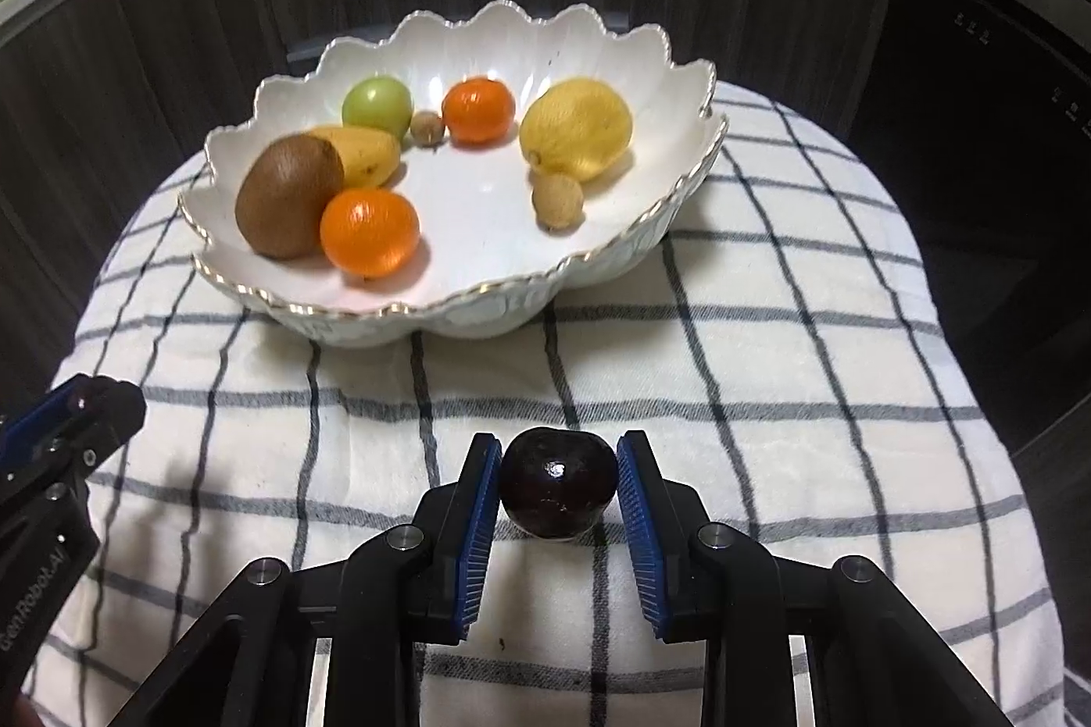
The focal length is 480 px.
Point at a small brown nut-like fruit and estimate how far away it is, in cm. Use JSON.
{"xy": [556, 196], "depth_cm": 22.5}
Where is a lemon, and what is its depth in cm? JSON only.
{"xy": [578, 126], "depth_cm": 22.2}
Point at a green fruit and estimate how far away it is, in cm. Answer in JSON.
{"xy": [378, 101], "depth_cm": 26.3}
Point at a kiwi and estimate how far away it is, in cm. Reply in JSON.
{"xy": [291, 182], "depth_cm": 19.0}
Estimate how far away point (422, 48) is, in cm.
30.6
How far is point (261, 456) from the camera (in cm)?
17.3
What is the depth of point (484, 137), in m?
0.279
